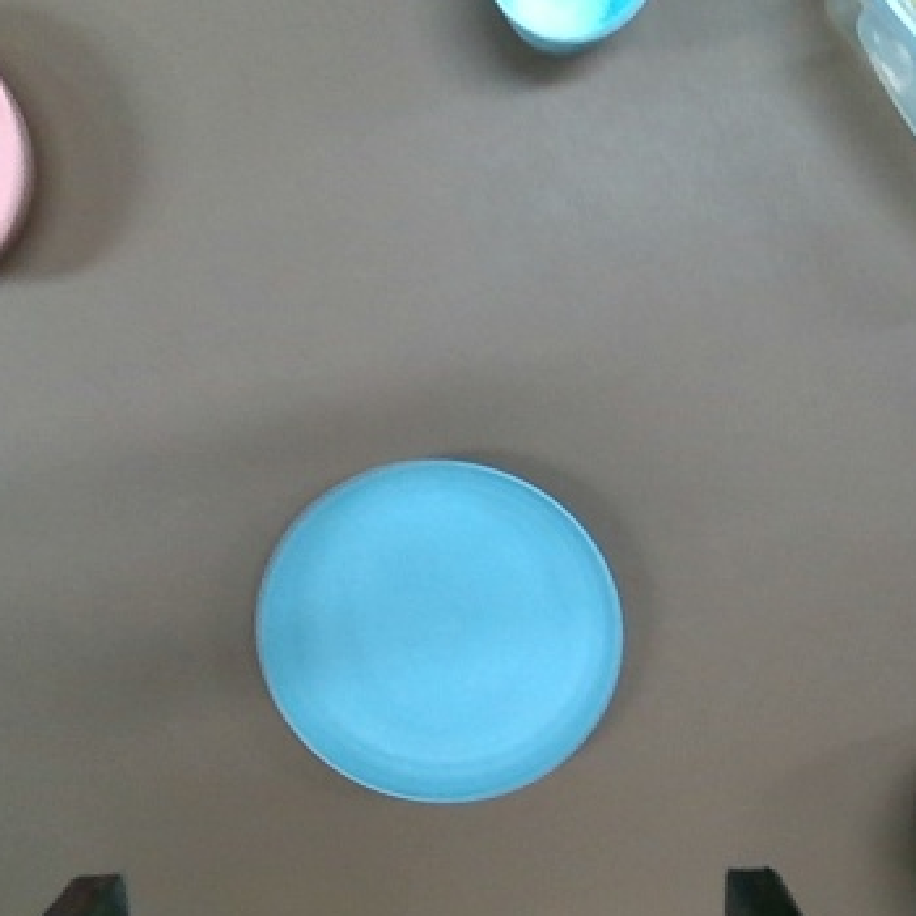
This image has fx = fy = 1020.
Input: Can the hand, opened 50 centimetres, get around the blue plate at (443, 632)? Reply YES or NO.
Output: YES
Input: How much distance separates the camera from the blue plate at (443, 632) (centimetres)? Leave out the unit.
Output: 58.1
